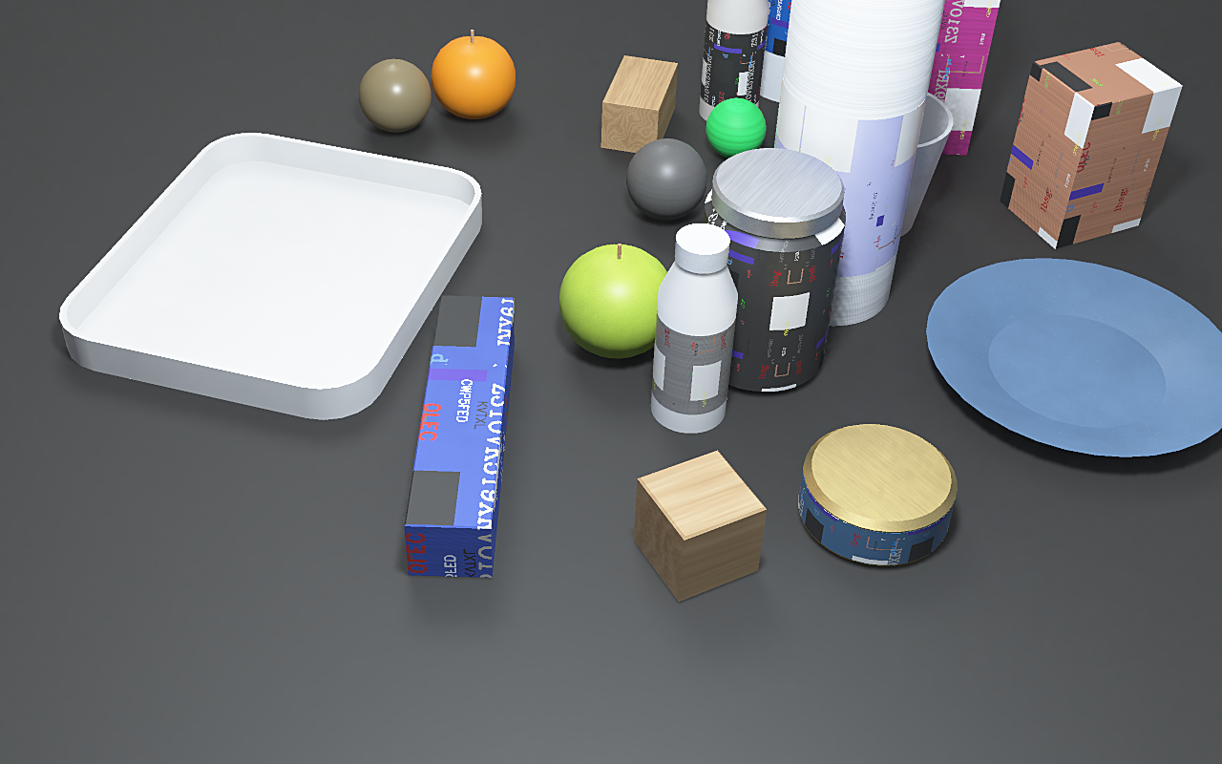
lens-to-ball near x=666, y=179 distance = 1040mm.
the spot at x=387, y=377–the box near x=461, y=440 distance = 113mm.
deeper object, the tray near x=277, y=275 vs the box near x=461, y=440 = The tray.
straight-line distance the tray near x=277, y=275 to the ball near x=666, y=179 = 270mm.
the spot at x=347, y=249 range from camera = 1037mm.
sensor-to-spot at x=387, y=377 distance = 937mm.
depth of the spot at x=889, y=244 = 969mm.
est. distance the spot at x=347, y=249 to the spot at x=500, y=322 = 168mm.
